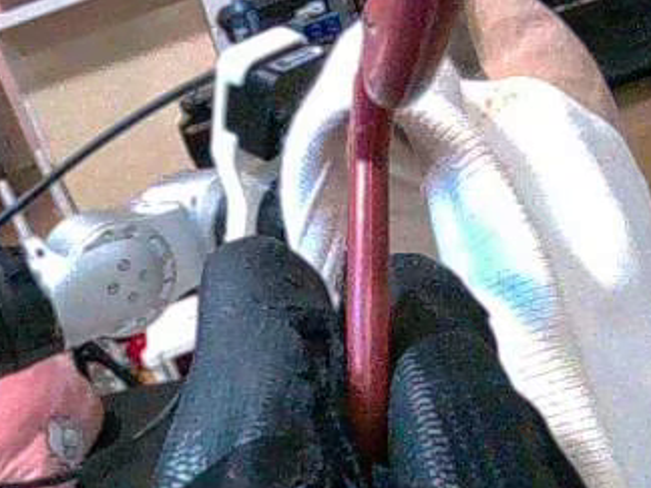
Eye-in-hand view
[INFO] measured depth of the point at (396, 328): 0.077 m.
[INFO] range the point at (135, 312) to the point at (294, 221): 0.263 m.
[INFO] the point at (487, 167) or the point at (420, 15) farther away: The point at (487, 167).
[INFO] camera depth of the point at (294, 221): 0.129 m.
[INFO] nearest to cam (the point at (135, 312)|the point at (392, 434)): The point at (392, 434).
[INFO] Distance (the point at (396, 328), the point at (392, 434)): 0.012 m.
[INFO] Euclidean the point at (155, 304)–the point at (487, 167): 0.291 m.
